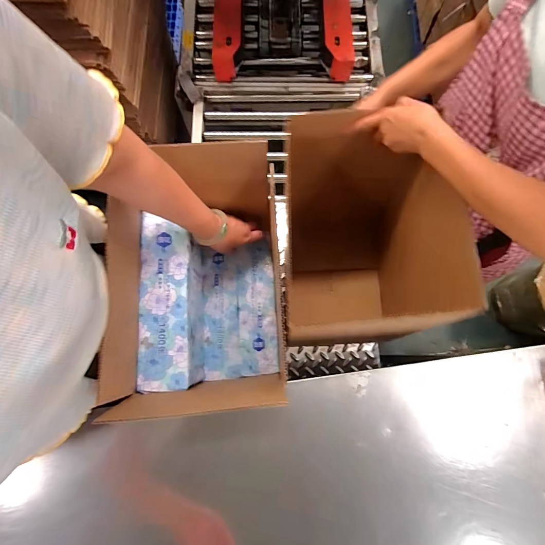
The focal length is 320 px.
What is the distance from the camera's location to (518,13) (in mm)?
393

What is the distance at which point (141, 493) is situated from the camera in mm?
710

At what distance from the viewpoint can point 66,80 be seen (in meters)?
0.27

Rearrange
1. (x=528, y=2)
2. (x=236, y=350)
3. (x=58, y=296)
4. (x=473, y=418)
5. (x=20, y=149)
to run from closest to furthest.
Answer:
(x=20, y=149), (x=58, y=296), (x=528, y=2), (x=473, y=418), (x=236, y=350)

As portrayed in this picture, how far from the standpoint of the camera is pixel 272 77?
1102 millimetres

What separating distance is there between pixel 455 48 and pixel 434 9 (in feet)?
4.63

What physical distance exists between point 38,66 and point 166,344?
435 mm

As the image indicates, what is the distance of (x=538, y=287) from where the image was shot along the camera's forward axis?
46.34 inches

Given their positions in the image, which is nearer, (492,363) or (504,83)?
(504,83)

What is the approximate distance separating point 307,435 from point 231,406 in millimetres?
201

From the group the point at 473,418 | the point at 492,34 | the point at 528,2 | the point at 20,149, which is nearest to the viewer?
the point at 20,149

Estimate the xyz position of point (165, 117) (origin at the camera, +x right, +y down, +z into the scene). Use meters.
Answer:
(-0.438, -0.636, 1.306)

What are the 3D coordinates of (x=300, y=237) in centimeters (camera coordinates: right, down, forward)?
(7.4, -9.4, 85.9)

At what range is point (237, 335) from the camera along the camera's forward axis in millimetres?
730

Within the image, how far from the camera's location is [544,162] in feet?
1.31

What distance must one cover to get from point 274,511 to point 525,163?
80.5 cm

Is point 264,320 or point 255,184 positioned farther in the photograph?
point 264,320

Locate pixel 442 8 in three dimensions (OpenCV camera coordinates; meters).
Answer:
(0.728, -1.125, 1.360)

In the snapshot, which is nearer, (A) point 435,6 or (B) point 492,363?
(B) point 492,363

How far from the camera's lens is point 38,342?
251mm

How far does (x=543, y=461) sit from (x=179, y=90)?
1351 millimetres

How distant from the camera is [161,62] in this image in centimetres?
118.6

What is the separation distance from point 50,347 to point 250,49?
1232 millimetres
